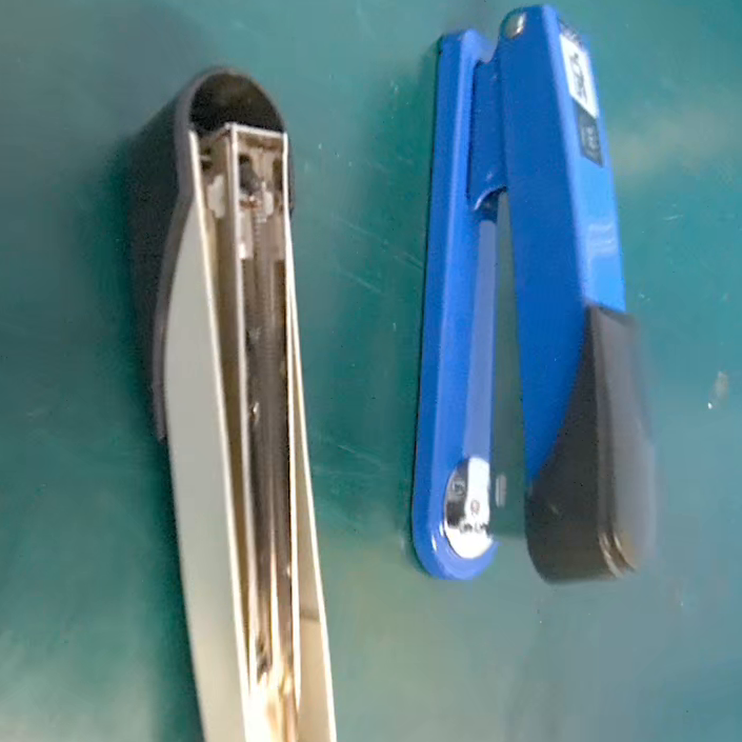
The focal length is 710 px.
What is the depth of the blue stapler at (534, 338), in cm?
18.0
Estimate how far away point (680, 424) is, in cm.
32.8
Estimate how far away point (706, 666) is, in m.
0.353
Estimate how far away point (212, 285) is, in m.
0.136
